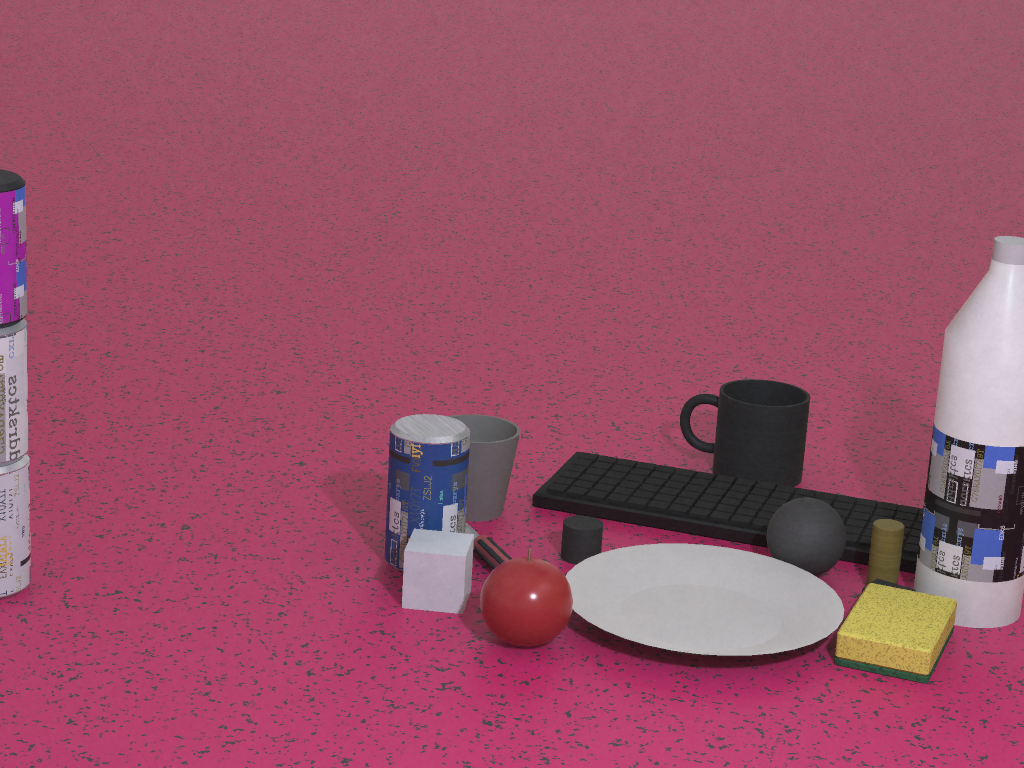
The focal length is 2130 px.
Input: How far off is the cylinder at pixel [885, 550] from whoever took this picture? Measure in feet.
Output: 6 feet, roughly.
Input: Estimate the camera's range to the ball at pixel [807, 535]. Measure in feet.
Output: Approximately 6 feet.
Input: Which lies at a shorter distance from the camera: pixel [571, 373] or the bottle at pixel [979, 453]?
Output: It looks like the bottle at pixel [979, 453] is nearer.
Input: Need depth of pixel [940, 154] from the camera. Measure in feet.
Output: It's 12 feet away.
